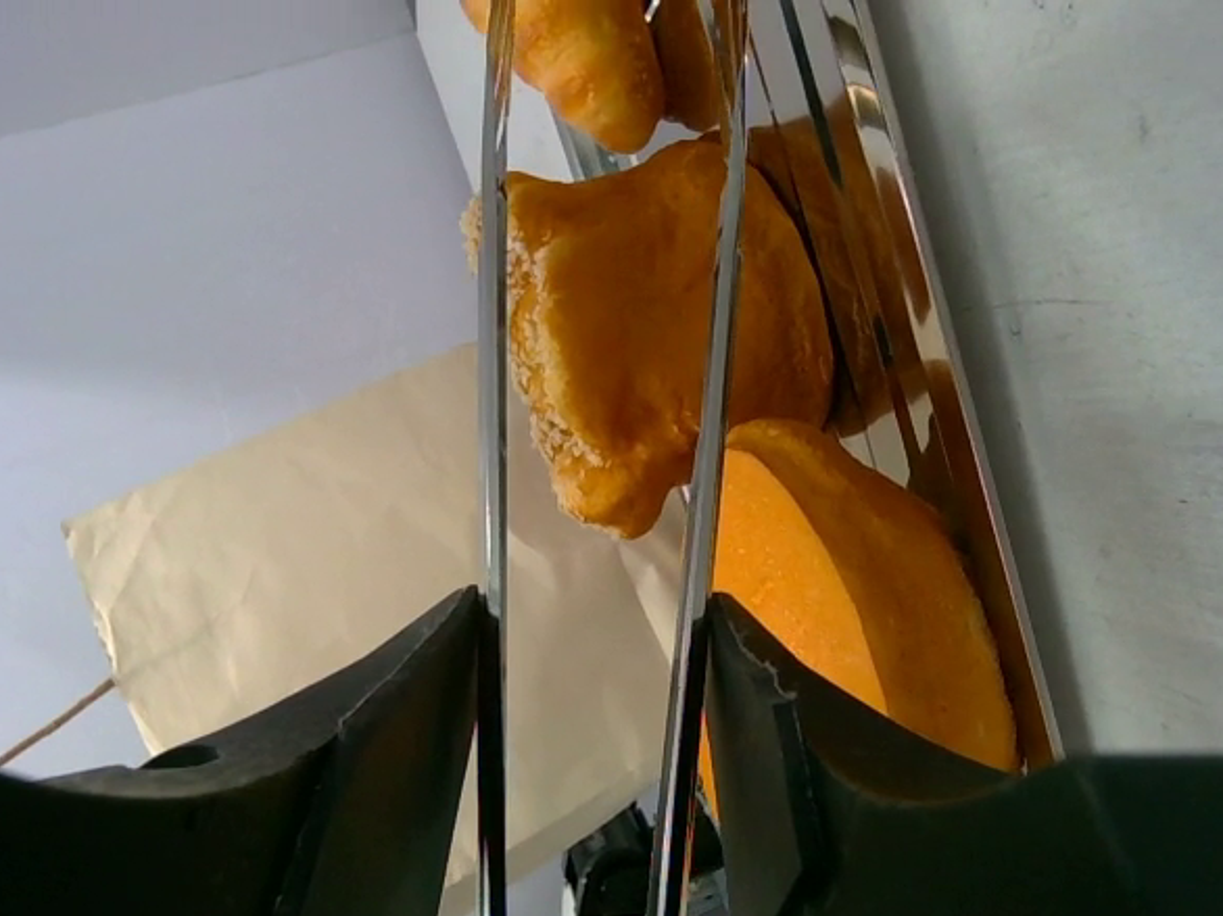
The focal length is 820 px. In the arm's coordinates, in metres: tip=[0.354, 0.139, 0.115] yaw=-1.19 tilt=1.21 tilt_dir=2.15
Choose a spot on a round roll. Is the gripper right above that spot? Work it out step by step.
Round roll: at (858, 606)
Where the gripper would land: (1056, 445)
Error right in the image ≈ 0.010 m, after correcting for the viewing angle (in raw pixels, the point is left of the landing spot)
Error up in the image ≈ -0.026 m
Image right, in the arm's axes = (cos(yaw), sin(yaw)) = (cos(-1.19), sin(-1.19)) = (0.372, -0.928)
Image up, in the arm's axes = (-sin(yaw), cos(yaw)) = (0.928, 0.372)
Move = error right × image right + error up × image up = 0.010 × (0.372, -0.928) + (-0.026) × (0.928, 0.372) = (-0.020, -0.019) m
Goal = tip + move = (0.354, 0.139) + (-0.020, -0.019) = (0.334, 0.120) m
Length of the move = √((-0.020)² + (-0.019)²) = 0.028 m
Lined up (within 0.02 m)? 0.028 ≥ 0.02, so no
